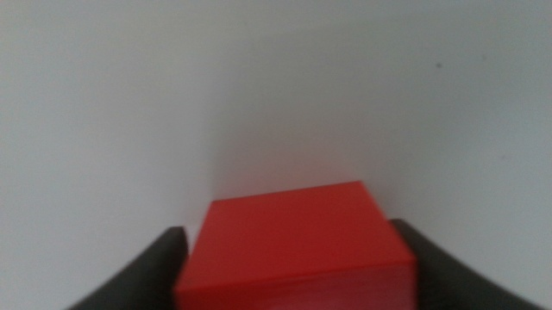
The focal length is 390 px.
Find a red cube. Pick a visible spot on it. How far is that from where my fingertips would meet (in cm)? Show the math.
Where the fingertips would meet: pixel (288, 256), depth ≈ 11.9 cm
Red cube: pixel (302, 249), depth ≈ 9.9 cm
Forward = object depth − fingertip depth = 9.9 − 11.9 = -2.0 cm
Right of the fingertips ≈ 0.3 cm
Down from the fingertips ≈ -0.7 cm
Distance = √(forward² + right² + down²) = √((-2.0)² + 0.3² + (-0.7)²) = 2.1 cm
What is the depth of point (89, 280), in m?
0.14
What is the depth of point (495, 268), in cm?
14.2
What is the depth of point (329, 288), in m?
0.09
